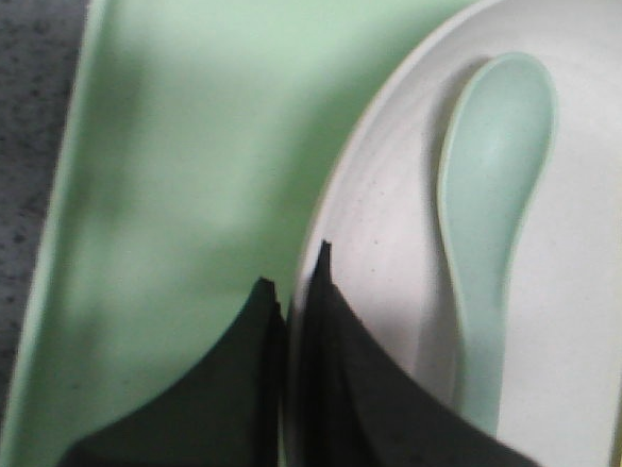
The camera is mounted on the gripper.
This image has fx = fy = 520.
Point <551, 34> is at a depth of 7 in.
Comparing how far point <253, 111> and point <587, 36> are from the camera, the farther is point <587, 36>.
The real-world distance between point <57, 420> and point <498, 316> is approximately 5 in.
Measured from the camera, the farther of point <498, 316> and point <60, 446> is point <498, 316>.
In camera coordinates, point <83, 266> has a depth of 5 in.
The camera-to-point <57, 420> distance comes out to 5 in.
